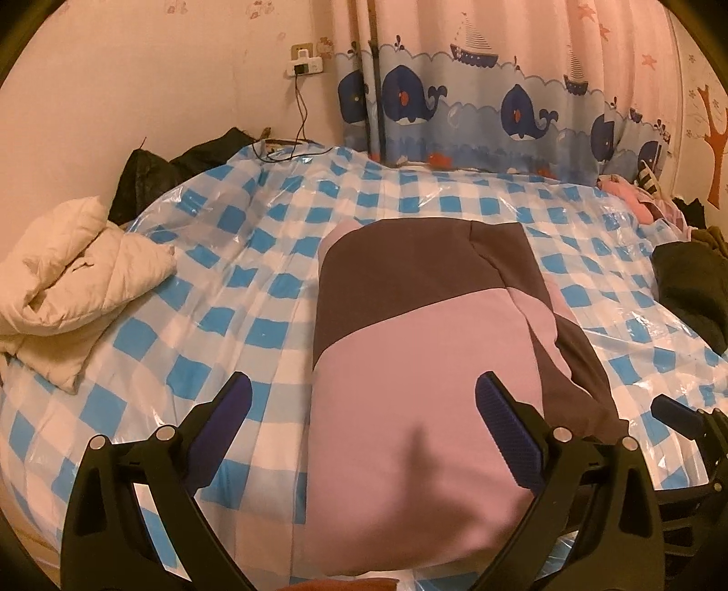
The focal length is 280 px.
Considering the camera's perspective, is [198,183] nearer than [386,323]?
No

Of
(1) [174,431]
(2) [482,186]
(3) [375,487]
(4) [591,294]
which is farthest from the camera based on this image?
(2) [482,186]

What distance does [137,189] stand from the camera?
435mm

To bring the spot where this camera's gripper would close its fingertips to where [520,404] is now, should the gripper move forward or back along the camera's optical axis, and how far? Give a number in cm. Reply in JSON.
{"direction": "back", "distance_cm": 4.9}

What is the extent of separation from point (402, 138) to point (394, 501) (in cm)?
105.3

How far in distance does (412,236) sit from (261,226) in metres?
0.420

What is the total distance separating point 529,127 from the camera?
82.1cm

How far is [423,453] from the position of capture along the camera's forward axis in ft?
0.485

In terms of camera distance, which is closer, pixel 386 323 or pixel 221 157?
pixel 386 323

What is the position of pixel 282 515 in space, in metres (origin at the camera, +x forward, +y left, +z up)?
(0.200, 0.076, -0.210)

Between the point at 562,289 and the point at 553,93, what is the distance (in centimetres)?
86.3

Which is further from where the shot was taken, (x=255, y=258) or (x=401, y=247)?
(x=255, y=258)

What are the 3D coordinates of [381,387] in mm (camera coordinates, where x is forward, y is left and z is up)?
(187, -14, -63)

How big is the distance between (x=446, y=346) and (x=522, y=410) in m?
0.116

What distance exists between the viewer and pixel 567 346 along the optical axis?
0.745 feet

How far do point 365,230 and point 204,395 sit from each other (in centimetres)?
28.6

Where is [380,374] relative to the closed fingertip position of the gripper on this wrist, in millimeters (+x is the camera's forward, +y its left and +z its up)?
(63, -14, -21)

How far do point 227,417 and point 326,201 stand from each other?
2.152 feet

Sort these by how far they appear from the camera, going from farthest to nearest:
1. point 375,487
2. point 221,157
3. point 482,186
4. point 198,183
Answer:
point 482,186
point 221,157
point 198,183
point 375,487

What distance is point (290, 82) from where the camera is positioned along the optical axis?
2.873 feet

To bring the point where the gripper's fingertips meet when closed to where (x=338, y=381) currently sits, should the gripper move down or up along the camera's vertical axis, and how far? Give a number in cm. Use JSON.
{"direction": "down", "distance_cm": 3.0}

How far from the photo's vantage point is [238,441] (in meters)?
0.265

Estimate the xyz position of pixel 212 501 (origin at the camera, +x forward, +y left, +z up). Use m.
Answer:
(0.197, 0.152, -0.208)

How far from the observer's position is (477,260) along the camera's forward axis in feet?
0.806

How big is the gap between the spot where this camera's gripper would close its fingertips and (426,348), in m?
0.081

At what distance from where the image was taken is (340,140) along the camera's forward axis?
1027mm

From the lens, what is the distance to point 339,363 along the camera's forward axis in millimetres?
218
